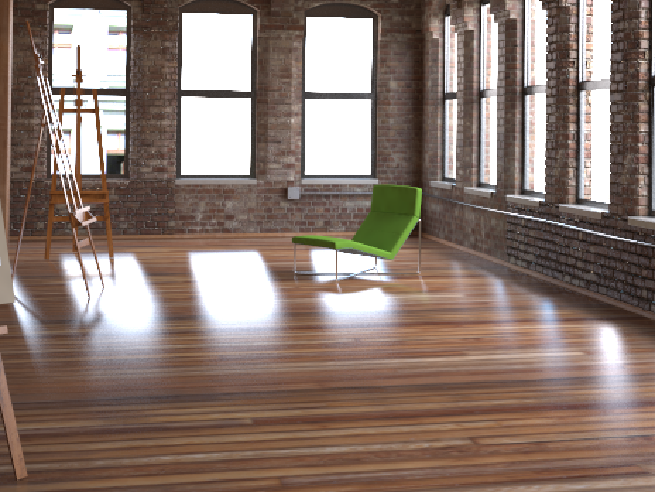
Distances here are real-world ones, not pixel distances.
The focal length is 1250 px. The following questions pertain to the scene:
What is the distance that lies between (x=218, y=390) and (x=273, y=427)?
0.85 metres

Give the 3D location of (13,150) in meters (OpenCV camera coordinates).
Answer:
(-3.56, -1.10, 14.62)

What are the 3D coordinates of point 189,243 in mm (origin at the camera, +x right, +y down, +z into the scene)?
(-1526, -38, 14271)

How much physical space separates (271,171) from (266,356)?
789 cm

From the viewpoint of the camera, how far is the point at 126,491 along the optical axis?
4.78 meters

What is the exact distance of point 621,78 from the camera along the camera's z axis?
30.2ft

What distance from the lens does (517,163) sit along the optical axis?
12.0m

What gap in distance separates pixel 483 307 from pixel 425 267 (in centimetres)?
260

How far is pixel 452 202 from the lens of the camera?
1402cm

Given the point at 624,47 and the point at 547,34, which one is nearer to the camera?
the point at 624,47

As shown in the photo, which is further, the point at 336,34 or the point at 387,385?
the point at 336,34

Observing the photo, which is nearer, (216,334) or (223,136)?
(216,334)

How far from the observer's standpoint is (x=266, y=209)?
49.8 ft

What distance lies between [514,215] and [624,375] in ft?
16.5

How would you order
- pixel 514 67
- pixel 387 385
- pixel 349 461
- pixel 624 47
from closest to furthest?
1. pixel 349 461
2. pixel 387 385
3. pixel 624 47
4. pixel 514 67

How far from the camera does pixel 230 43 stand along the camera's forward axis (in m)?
15.1

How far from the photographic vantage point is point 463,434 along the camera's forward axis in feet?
18.2

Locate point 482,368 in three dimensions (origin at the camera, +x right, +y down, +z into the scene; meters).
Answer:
(0.86, 0.68, 7.03)

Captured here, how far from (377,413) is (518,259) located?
5995 millimetres

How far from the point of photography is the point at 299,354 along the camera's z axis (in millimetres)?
7495

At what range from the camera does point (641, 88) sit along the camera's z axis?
909cm

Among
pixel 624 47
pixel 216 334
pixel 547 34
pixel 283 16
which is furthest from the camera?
pixel 283 16

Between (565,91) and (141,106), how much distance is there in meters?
5.99
